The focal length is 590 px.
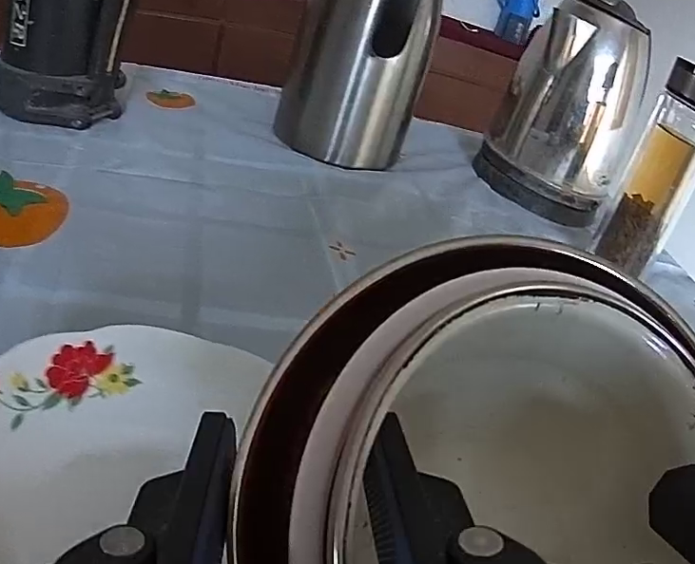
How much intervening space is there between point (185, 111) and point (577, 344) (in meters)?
0.51

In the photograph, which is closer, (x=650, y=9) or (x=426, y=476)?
(x=426, y=476)

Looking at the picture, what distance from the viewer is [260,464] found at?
0.320 ft

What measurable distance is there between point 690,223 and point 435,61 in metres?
1.16

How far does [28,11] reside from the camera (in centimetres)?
39.3

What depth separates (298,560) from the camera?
0.271 feet

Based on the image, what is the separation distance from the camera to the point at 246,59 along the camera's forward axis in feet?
6.85

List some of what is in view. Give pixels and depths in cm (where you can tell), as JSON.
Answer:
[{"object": "electric kettle", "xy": [569, 110], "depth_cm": 56.5}, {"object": "steel carafe", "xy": [369, 34], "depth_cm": 47.5}, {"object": "glass tea bottle", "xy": [664, 167]}]

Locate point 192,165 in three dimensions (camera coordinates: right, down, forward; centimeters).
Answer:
(-12.5, -9.5, 45.7)

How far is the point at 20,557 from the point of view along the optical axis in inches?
6.20

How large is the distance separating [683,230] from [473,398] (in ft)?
6.88

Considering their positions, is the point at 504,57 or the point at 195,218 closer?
the point at 195,218

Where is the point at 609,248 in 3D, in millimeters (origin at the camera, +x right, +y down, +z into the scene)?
(242, -30, 500)

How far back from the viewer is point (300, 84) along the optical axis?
1.715 ft

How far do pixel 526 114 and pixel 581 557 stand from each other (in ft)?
1.77

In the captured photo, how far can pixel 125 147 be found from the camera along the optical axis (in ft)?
1.49

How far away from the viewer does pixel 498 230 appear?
0.53 metres
